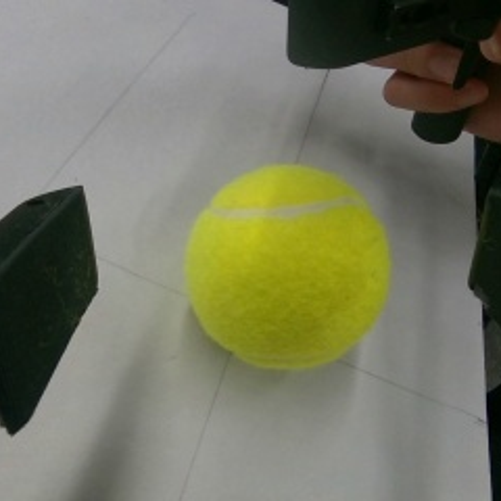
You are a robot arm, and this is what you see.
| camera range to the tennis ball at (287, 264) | 12 cm |
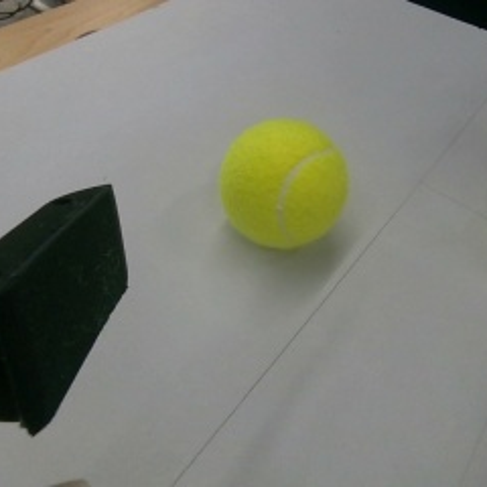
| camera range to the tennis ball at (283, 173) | 20 cm |
